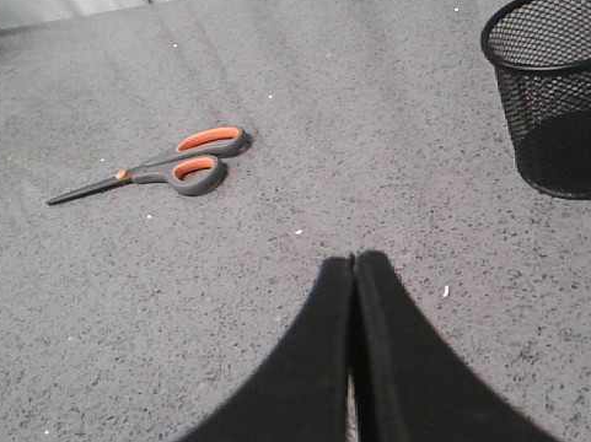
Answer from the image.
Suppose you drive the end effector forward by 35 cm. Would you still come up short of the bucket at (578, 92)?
no
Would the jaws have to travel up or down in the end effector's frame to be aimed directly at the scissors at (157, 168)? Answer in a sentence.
To aim directly at the scissors at (157, 168), the end effector must shift, in its own frame, down.
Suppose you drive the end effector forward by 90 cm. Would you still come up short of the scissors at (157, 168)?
no
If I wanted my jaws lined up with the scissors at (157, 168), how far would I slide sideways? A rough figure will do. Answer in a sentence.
In the left-right direction, the scissors at (157, 168) is displaced from the claw by 7 in left.
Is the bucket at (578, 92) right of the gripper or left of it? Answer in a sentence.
The bucket at (578, 92) is positioned to the gripper's right.
